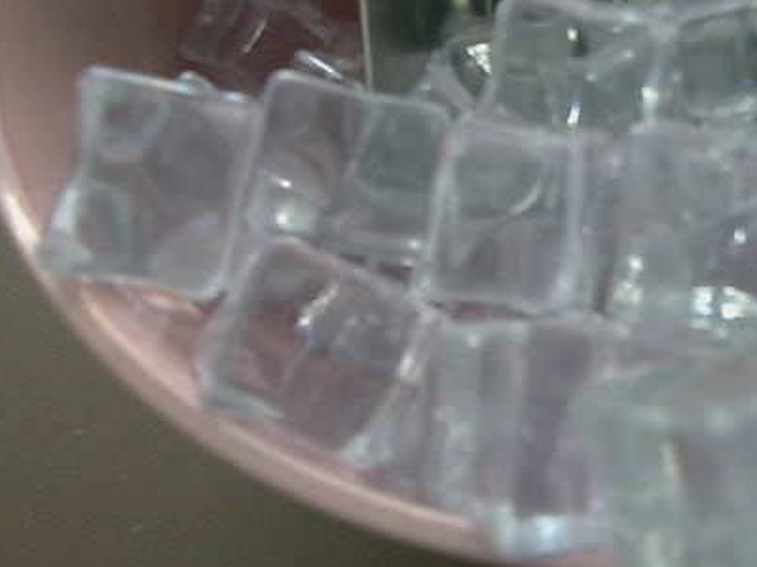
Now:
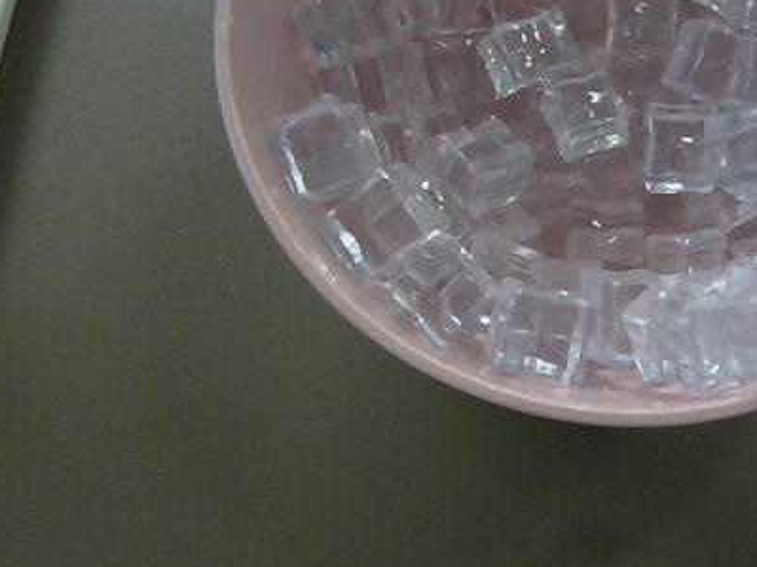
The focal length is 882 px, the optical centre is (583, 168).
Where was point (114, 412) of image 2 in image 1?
out of view
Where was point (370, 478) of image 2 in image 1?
out of view
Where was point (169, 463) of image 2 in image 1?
out of view
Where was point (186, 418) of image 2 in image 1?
out of view
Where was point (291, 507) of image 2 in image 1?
out of view
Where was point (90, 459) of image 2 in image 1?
out of view
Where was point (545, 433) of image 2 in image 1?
out of view
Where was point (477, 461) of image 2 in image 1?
out of view
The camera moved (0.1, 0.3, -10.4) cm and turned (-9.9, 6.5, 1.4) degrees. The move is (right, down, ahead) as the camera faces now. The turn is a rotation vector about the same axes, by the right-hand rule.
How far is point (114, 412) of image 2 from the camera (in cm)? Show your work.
In image 1: out of view, so can't triangulate
Depth ≈ 27.2 cm
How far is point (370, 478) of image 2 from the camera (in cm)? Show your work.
In image 1: out of view, so can't triangulate
Depth ≈ 27.2 cm
